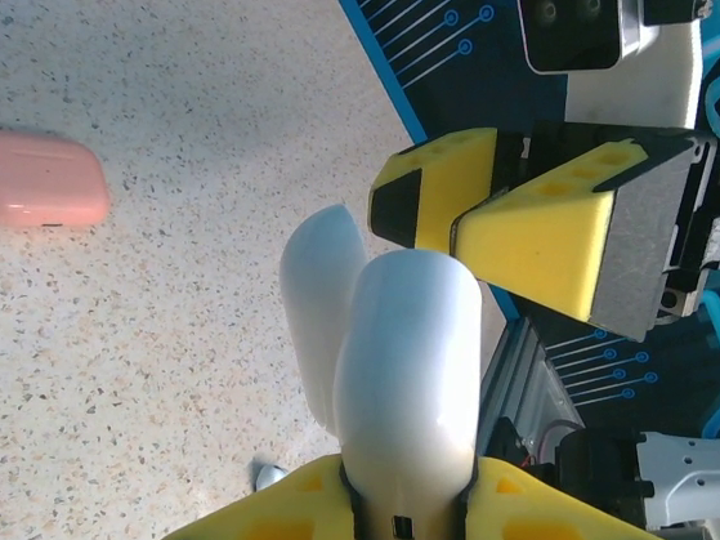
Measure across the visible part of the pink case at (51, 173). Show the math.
True size ≈ 4.6 cm
Edge pixels: (51, 133), (51, 226)
Size in pixels = 226 - 133 = 93 px
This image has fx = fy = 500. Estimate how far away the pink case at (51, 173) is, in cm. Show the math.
Depth = focal length × true size / size in pixels = 500 × 4.6 / 93 = 24.7 cm
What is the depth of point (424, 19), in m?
0.614
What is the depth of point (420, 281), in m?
0.073
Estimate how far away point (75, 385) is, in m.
0.233
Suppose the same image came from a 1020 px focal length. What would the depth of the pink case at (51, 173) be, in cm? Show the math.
Depth = focal length × true size / size in pixels = 1020 × 4.6 / 93 = 50.5 cm
